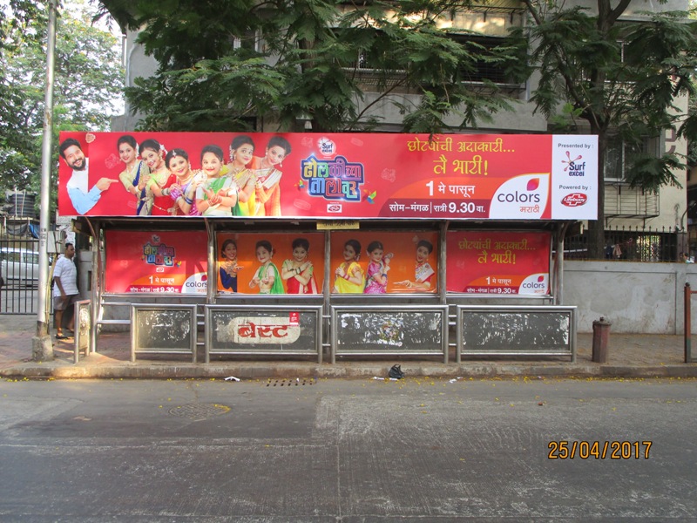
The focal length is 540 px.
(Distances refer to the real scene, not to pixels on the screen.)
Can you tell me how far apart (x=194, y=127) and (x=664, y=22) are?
10080 millimetres

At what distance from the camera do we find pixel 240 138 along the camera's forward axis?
9.57 metres

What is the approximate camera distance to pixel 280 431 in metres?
5.72

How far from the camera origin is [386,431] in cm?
569

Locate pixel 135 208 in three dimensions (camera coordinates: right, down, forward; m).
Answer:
(-3.73, -0.92, 9.46)

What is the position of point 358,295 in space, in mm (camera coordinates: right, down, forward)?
(199, 684, 10734)

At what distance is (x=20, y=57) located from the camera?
101 ft

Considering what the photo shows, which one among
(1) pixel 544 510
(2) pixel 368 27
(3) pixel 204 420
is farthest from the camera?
(2) pixel 368 27

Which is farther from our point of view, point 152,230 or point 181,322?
point 152,230

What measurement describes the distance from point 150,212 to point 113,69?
2949cm

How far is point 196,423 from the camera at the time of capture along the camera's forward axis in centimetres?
604

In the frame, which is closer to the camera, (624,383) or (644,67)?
(624,383)

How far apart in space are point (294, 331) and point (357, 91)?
15.9 ft

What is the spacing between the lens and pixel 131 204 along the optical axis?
9453 millimetres

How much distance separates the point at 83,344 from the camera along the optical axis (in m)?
9.21

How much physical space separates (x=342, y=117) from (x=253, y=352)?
5.34 m

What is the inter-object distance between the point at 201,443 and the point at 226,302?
18.4 feet

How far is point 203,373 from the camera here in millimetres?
8602

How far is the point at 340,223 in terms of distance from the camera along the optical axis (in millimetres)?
9844

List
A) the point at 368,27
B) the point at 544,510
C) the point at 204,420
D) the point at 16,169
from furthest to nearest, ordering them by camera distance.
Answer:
the point at 16,169, the point at 368,27, the point at 204,420, the point at 544,510

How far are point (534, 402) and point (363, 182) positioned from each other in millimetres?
4680

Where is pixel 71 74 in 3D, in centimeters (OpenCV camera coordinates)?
(-1686, -1136, 3284)

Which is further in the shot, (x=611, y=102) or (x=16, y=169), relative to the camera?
(x=16, y=169)
